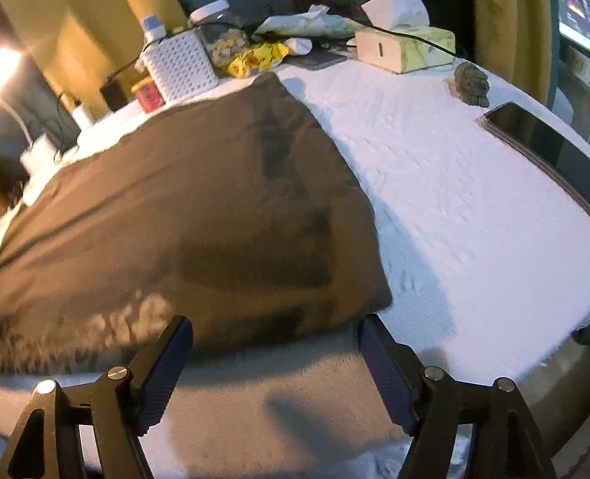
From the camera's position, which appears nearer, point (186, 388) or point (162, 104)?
point (186, 388)

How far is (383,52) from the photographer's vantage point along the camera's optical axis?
0.273 meters

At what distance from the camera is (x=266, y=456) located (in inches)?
3.65

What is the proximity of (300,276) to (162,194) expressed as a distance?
0.151 m

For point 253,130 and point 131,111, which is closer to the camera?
point 253,130

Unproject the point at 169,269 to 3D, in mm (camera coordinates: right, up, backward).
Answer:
(-81, -20, -163)

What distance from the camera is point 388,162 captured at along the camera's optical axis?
18.5 cm

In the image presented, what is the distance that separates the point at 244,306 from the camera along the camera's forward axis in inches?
5.29

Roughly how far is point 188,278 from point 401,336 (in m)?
0.124

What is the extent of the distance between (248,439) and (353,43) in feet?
1.549

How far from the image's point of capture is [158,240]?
18.3cm

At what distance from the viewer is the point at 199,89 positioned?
383 mm

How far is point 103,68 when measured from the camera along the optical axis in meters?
0.358

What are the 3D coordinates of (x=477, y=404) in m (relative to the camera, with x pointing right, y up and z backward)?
(0.056, -0.049, -0.057)

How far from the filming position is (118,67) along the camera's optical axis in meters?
0.379

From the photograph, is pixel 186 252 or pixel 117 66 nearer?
pixel 186 252

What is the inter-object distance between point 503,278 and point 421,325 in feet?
0.191
